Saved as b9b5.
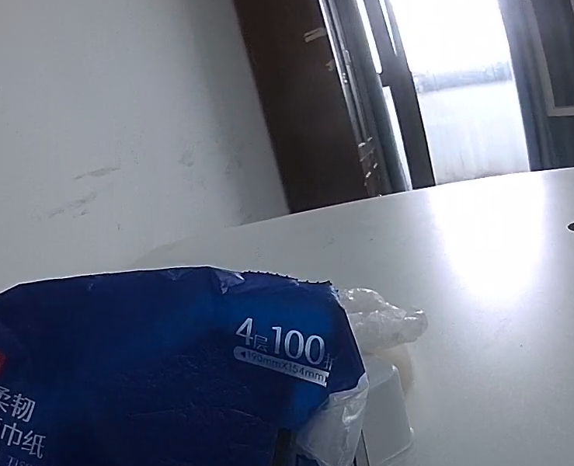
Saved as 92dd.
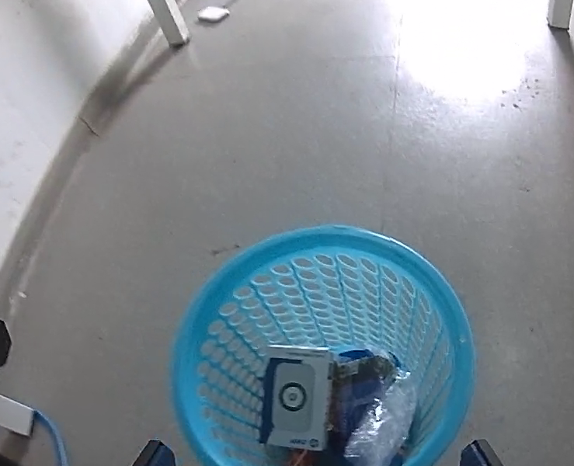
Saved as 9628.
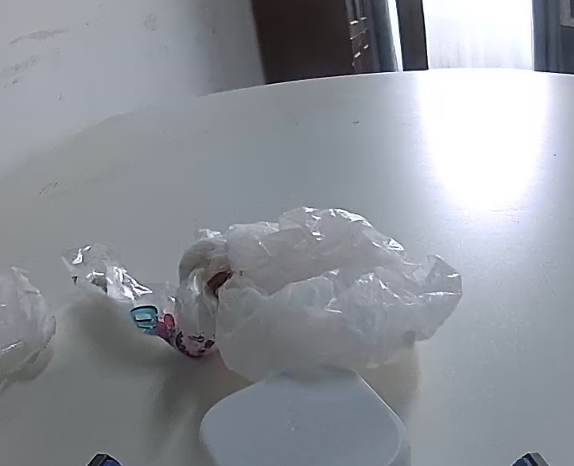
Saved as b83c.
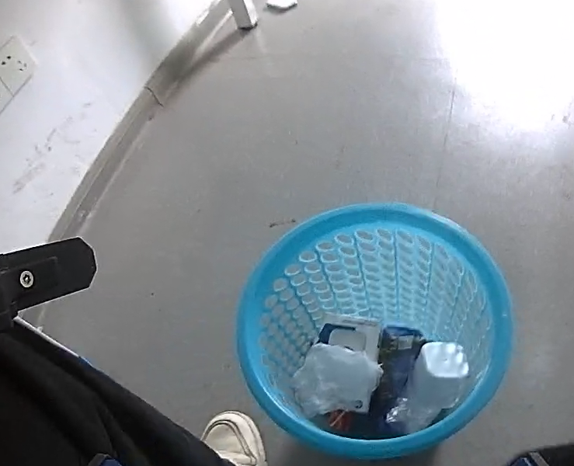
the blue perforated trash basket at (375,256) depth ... 581 millimeters
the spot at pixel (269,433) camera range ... 659 millimeters
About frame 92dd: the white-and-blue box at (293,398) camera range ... 523 millimeters
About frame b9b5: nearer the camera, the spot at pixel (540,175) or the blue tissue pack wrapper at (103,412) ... the blue tissue pack wrapper at (103,412)
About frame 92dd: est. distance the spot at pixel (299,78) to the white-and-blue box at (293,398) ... 782 millimeters
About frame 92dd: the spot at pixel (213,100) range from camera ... 1104 millimeters
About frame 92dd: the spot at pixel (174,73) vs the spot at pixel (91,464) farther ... the spot at pixel (174,73)
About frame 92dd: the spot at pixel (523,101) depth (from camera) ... 891 millimeters
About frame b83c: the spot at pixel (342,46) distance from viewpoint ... 1199 millimeters
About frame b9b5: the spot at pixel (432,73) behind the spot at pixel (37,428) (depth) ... 3373 millimeters
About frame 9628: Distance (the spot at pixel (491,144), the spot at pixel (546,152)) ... 66 millimeters
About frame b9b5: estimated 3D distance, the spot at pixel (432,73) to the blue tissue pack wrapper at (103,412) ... 3804 millimeters
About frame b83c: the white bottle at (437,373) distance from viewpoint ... 518 millimeters
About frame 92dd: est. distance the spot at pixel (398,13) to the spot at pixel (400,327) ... 972 millimeters
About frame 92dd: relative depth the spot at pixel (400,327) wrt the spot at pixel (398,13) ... -639 millimeters
